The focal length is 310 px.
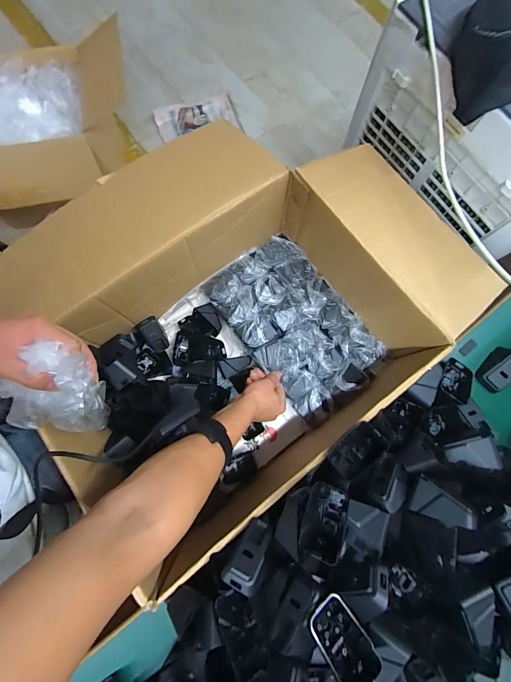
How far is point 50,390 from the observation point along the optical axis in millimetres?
352

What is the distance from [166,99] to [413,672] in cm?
196.7

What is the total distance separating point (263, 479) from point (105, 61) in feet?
4.25

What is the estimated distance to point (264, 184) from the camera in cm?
48.1

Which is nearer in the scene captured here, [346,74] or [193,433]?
[193,433]

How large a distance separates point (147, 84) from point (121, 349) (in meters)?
1.57

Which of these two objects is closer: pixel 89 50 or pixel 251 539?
pixel 251 539

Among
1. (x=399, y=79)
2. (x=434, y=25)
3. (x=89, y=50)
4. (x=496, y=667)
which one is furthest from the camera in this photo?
(x=89, y=50)

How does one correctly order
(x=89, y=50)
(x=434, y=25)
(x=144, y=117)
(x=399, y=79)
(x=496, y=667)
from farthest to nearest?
(x=144, y=117) → (x=89, y=50) → (x=399, y=79) → (x=434, y=25) → (x=496, y=667)

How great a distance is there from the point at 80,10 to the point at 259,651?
7.693 feet

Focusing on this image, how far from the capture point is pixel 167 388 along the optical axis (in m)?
0.59

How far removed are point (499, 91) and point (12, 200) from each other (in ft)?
4.34

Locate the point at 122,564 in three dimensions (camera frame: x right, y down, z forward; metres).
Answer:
(-0.099, 0.165, 0.239)

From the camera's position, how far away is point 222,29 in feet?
4.81

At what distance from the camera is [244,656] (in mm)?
324

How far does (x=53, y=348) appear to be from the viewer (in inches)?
13.49

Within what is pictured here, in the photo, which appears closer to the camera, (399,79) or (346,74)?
(399,79)

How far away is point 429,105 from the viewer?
1.680 feet

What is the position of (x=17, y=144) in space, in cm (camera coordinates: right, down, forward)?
(-73.5, -60.5, 94.9)

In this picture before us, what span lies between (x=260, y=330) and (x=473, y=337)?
14.01 inches

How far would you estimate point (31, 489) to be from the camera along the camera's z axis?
40.2 centimetres

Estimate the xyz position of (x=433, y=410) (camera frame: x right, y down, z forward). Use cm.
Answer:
(25.2, 9.8, 45.1)

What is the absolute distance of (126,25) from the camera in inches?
57.01
